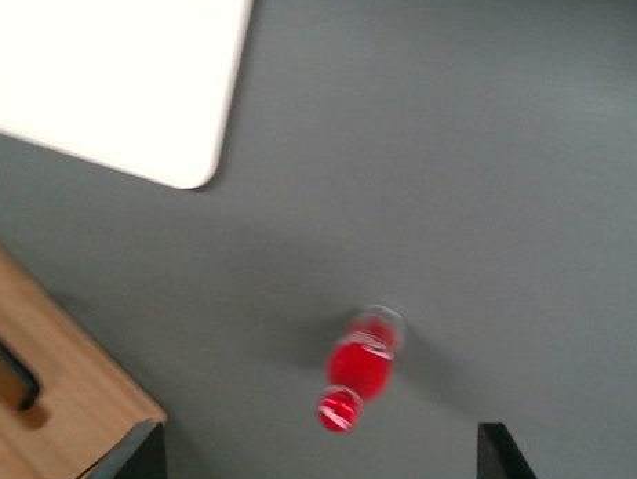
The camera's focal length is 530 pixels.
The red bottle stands 7.5 inches high.
